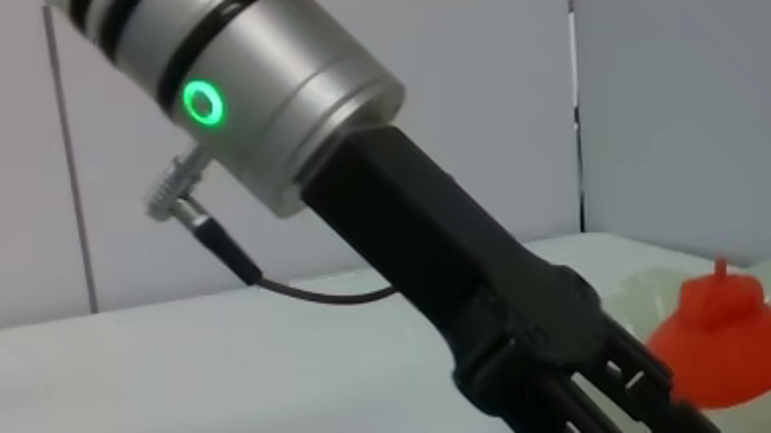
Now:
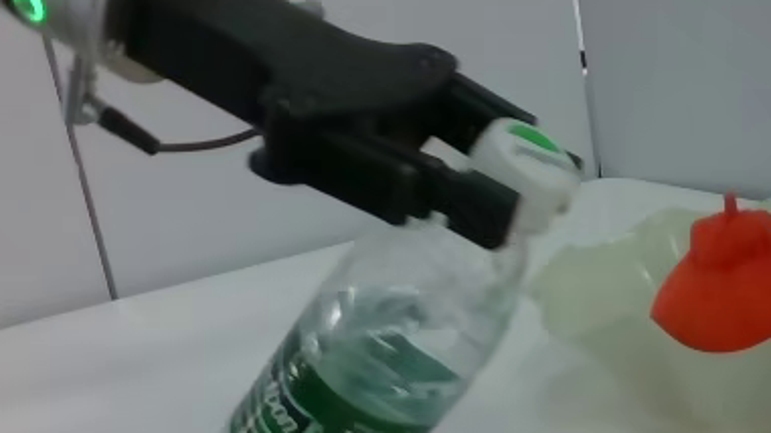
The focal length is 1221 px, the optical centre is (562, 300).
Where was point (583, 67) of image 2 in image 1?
[575, 122]
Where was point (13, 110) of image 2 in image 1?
[13, 121]
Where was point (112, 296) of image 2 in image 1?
[93, 308]
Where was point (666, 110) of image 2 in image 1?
[655, 171]
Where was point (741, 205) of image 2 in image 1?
[730, 270]
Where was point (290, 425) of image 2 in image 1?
moved
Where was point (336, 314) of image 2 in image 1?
moved
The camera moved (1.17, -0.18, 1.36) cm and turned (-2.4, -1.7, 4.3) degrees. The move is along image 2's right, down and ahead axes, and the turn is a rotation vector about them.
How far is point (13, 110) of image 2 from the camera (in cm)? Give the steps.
In image 1: (13, 121)
Lens distortion: small
Corrected for the turn = (13, 121) rotated by (2.4, 1.7, -4.3) degrees = (39, 111)
Disparity in x = 39 − 13 = 26 px
Pixels from centre = 39 − 562 = -523 px
Depth = (focal length × move right − pixels from centre × move ahead) ÷ disparity = (1221 × 1.17 − (-523) × 1.36) ÷ 26 = (1428.57 − (-711.28)) ÷ 26 = 2139.85 ÷ 26 = 82.3 cm
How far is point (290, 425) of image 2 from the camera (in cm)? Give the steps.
In image 1: it moved, so can't triangulate
Depth ≈ 41.8 cm
